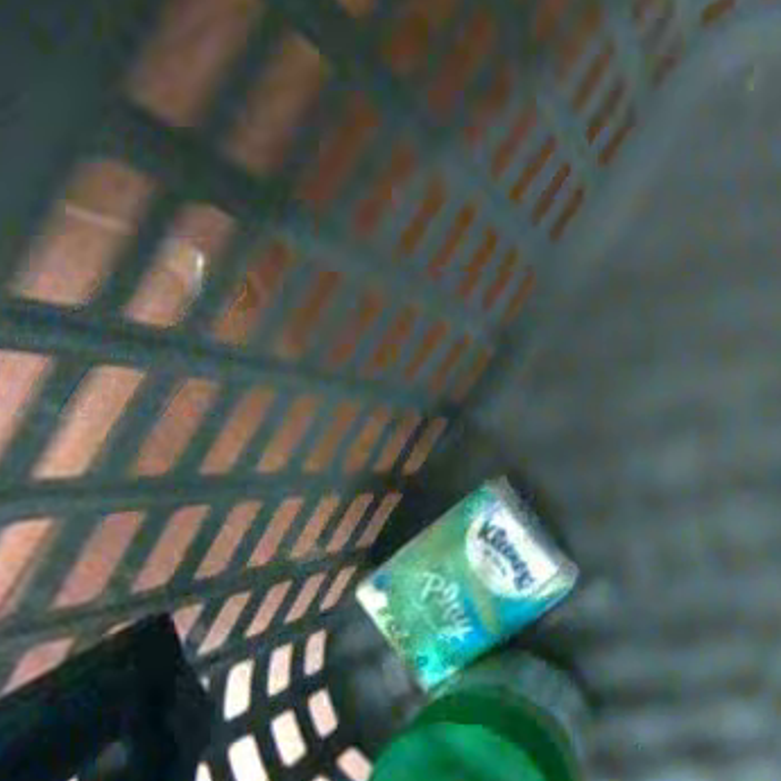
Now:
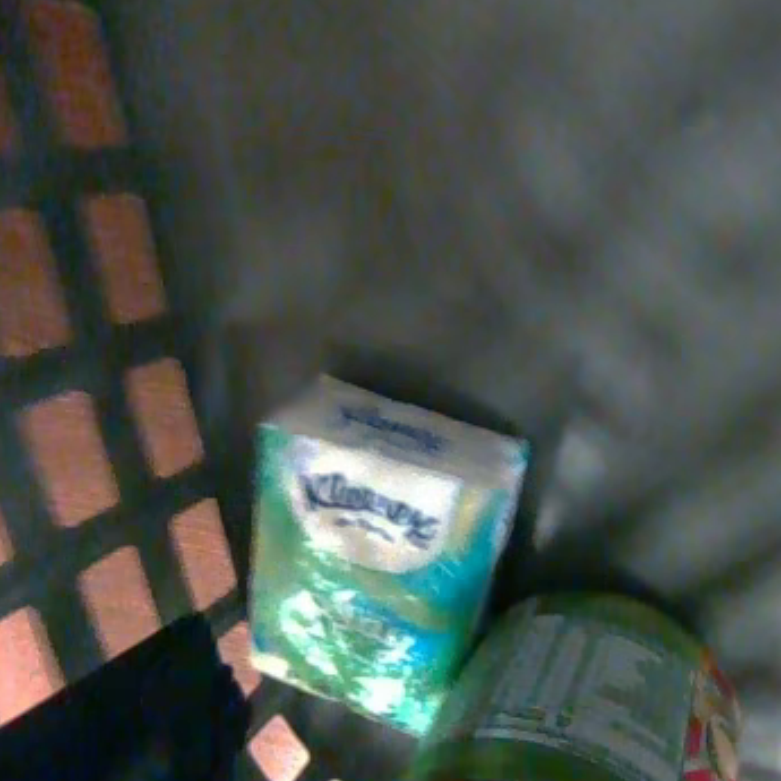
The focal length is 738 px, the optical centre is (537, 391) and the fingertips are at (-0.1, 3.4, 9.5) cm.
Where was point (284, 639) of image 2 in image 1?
[398, 590]
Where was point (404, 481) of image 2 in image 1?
[531, 553]
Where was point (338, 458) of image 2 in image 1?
[510, 524]
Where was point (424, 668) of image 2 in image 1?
[461, 648]
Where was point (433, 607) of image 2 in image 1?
[497, 620]
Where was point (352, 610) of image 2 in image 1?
[453, 596]
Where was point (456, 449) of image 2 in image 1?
[555, 555]
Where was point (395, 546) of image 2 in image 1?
[504, 580]
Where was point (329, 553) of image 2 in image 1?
[467, 563]
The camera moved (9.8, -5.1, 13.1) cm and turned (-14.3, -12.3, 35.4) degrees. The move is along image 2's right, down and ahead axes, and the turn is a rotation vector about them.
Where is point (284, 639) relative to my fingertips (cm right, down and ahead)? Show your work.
In image 1: (398, 590)
Lens distortion: small
With the camera's turn undone = (398, 590) rotated by (14.3, 12.3, -35.4) degrees = (632, 406)
Shift in x = 632 - 284 = 348 px
Pixels from centre = 632 - 537 = 95 px
Depth = (focal length × move right - pixels from centre × move ahead) / shift = (738 × 9.8 - 95 × 13.1) / 348 = (7232.4 - 1244.5) / 348 = 5987.9 / 348 = 17.2 cm
Right of the camera = (x - centre x) × depth / focal length = (284 - 537) × 17.2 / 738 = -5.9 cm
Down from the camera = (y - centre y) × depth / focal length = (639 - 391) × 17.2 / 738 = 5.8 cm
From the fingertips = (right, down, depth) - fingertips = (-5.9, 5.8, 17.2) - (-0.1, 3.4, 9.5) = (-5.8, 2.4, 7.7) cm
Would the fingertips close on that exact spot? no
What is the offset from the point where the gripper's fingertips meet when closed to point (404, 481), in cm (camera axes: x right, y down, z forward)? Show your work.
In image 1: (531, 553)
Lens distortion: small
With the camera's turn undone = (531, 553) rotated by (14.3, 12.3, -35.4) degrees = (722, 304)
Shift in x = 722 - 404 = 318 px
Pixels from centre = 722 - 537 = 185 px
Depth = (focal length × move right - pixels from centre × move ahead) / shift = (738 × 9.8 - 185 × 13.1) / 318 = (7232.4 - 2423.5) / 318 = 4808.9 / 318 = 15.1 cm
Right of the camera = (x - centre x) × depth / focal length = (404 - 537) × 15.1 / 738 = -2.7 cm
Down from the camera = (y - centre y) × depth / focal length = (481 - 391) × 15.1 / 738 = 1.8 cm
From the fingertips = (right, down, depth) - fingertips = (-2.7, 1.8, 15.1) - (-0.1, 3.4, 9.5) = (-2.6, -1.6, 5.6) cm
Would the fingertips close on that exact spot? no
